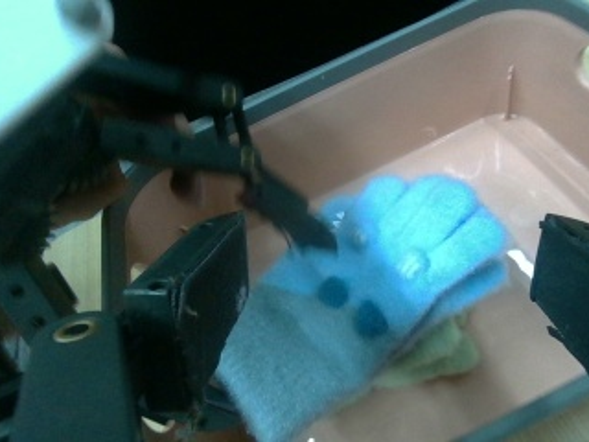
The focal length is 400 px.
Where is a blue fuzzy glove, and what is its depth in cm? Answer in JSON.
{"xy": [339, 308], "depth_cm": 16.1}
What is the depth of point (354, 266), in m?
0.168
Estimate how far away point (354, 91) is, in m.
0.234
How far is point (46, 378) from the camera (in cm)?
5.1
